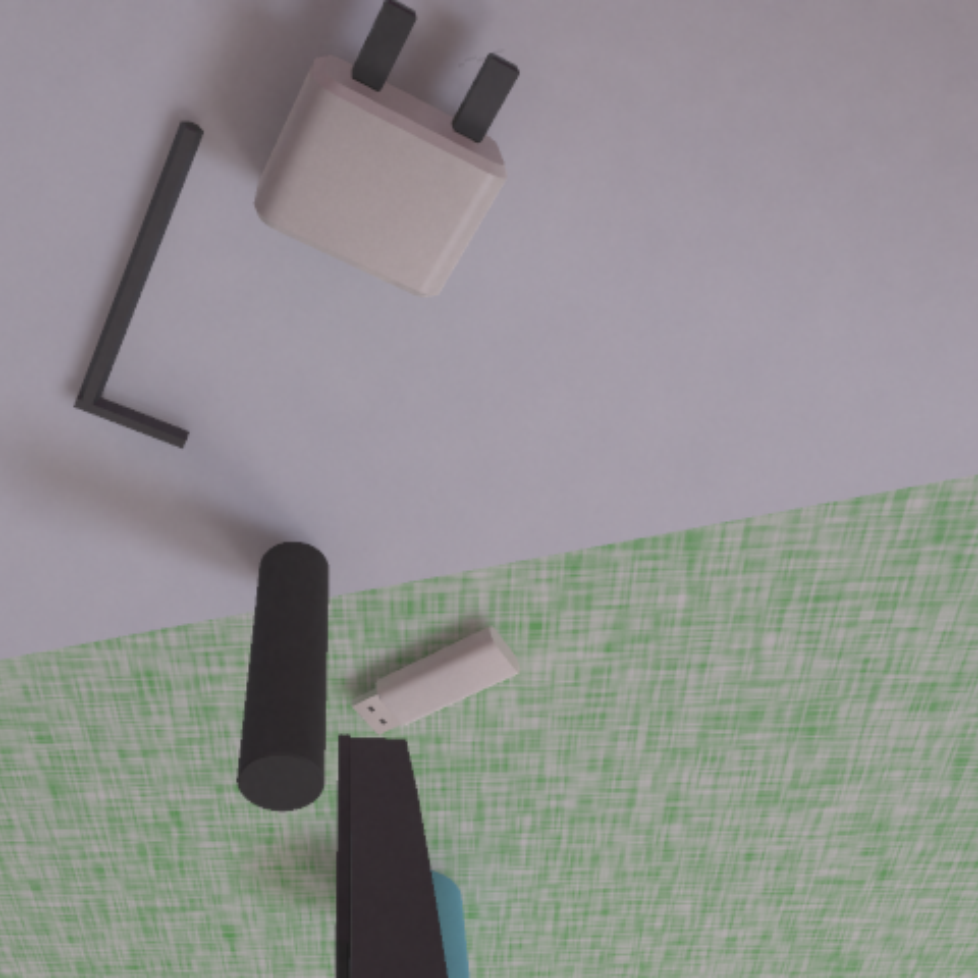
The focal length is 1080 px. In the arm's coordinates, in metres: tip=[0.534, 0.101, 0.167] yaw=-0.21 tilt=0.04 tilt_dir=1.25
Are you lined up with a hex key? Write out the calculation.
Hex key: pixel (133, 292)
Spot straight below the gripper: (186, 292)
Gap right in the image ≈ -0.011 m
Gap up in the image ≈ 0.002 m
Image right, in the arm's axes = (cos(yaw), sin(yaw)) = (cos(-0.21), sin(-0.21)) = (0.978, -0.208)
Image up, in the arm's axes = (-sin(yaw), cos(yaw)) = (0.208, 0.978)
Move = gap right × image right + gap up × image up = -0.011 × (0.978, -0.208) + 0.002 × (0.208, 0.978) = (-0.010, 0.004) m
New position = tip + move = (0.534, 0.101) + (-0.010, 0.004) = (0.524, 0.105) m
Length of the move = √((-0.010)² + 0.004²) = 0.011 m
Lined up (within 0.02 m)? 0.011 < 0.02, so yes
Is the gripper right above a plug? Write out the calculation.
Plug: pixel (386, 164)
Spot straight below the gripper: (186, 292)
Gap right in the image ≈ 0.043 m
Gap up in the image ≈ 0.037 m
Image right, in the arm's axes = (cos(yaw), sin(yaw)) = (cos(-0.21), sin(-0.21)) = (0.978, -0.208)
Image up, in the arm's axes = (-sin(yaw), cos(yaw)) = (0.208, 0.978)
Move = gap right × image right + gap up × image up = 0.043 × (0.978, -0.208) + 0.037 × (0.208, 0.978) = (0.050, 0.027) m
New position = tip + move = (0.534, 0.101) + (0.050, 0.027) = (0.584, 0.128) m
Length of the move = √(0.050² + 0.027²) = 0.057 m
Lined up (within 0.02 m)? 0.057 ≥ 0.02, so no
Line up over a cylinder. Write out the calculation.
Cylinder: pixel (286, 681)
Spot straight below the gripper: (186, 292)
Gap right in the image ≈ 0.024 m
Gap up in the image ≈ -0.070 m
Image right, in the arm's axes = (cos(yaw), sin(yaw)) = (cos(-0.21), sin(-0.21)) = (0.978, -0.208)
Image up, in the arm's axes = (-sin(yaw), cos(yaw)) = (0.208, 0.978)
Move = gap right × image right + gap up × image up = 0.024 × (0.978, -0.208) + (-0.070) × (0.208, 0.978) = (0.009, -0.073) m
New position = tip + move = (0.534, 0.101) + (0.009, -0.073) = (0.543, 0.028) m
Length of the move = √(0.009² + (-0.073)²) = 0.074 m
Lined up to begin with (within 0.02 m)? 0.074 ≥ 0.02, so no
